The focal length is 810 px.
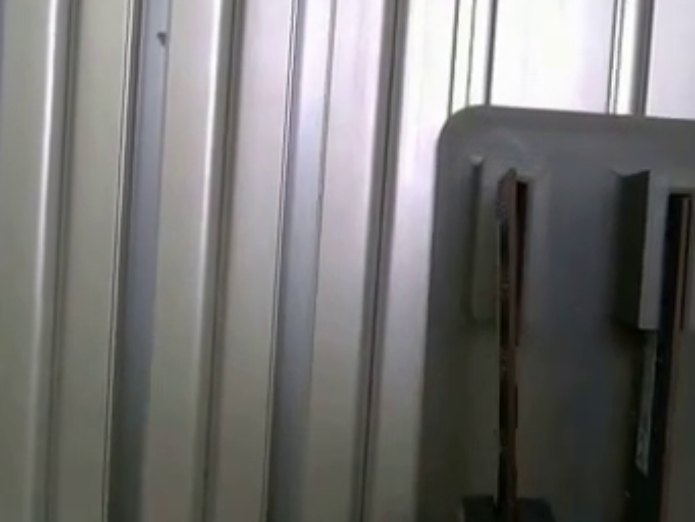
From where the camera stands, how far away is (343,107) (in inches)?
7.85

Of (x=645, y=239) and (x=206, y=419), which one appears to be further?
(x=206, y=419)

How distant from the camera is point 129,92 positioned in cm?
20.4

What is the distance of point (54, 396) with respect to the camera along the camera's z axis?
208 millimetres

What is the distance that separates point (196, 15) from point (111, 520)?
127mm

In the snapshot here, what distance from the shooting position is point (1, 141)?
0.679ft

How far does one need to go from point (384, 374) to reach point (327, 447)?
0.023 meters

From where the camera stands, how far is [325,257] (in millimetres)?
201

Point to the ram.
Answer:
(506, 329)

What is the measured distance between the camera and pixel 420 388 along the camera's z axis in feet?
0.649

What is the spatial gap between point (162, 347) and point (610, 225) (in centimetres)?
11.4

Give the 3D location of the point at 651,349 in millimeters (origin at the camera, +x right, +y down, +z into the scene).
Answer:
(69, 20, 175)

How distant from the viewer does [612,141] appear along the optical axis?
18.8cm

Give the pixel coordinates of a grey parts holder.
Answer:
(608, 166)

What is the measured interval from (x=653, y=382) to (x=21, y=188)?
157mm

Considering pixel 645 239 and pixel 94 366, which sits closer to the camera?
pixel 645 239

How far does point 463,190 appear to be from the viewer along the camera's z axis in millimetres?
191

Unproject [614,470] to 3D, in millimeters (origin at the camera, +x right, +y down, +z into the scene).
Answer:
(65, 51, 189)
